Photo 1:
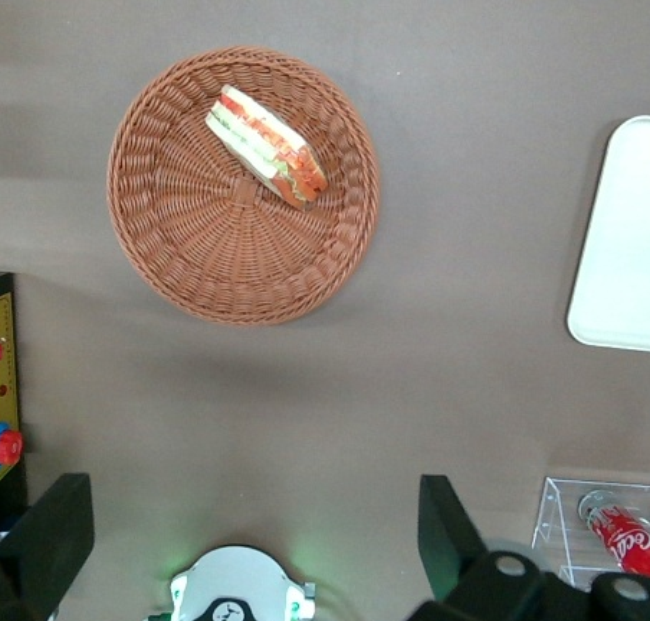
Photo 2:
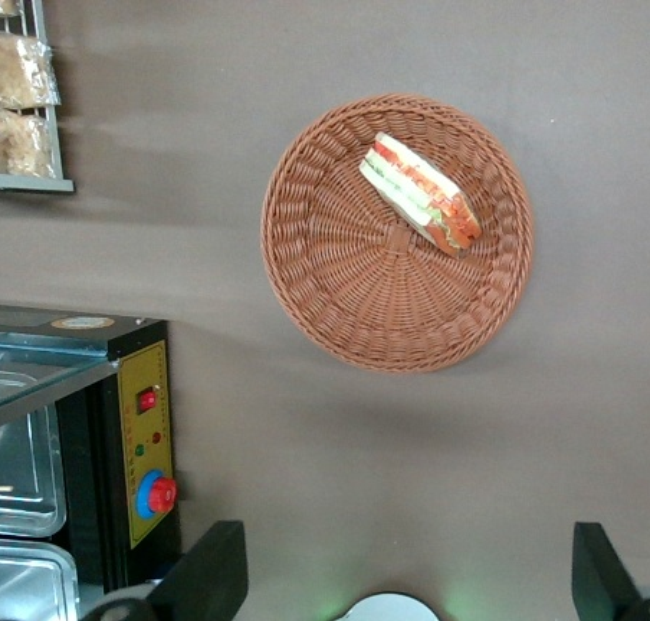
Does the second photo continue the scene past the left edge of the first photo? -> yes
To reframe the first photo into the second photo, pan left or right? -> left
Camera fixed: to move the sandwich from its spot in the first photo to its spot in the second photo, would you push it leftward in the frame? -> no
